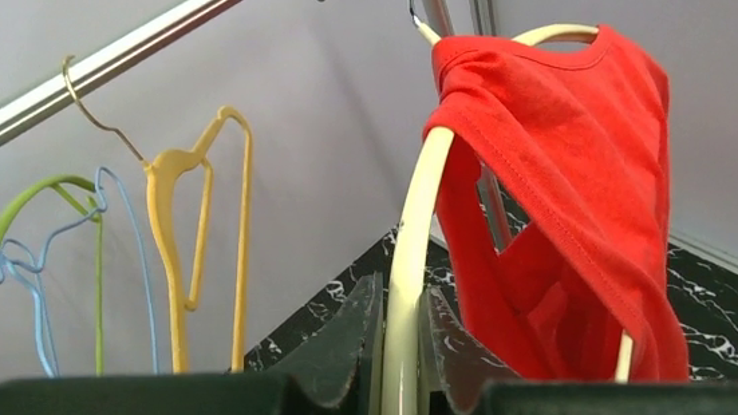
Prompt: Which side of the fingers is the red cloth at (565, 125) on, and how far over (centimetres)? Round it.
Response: right by 6 centimetres

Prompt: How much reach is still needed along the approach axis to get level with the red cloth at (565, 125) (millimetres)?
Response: 74 millimetres

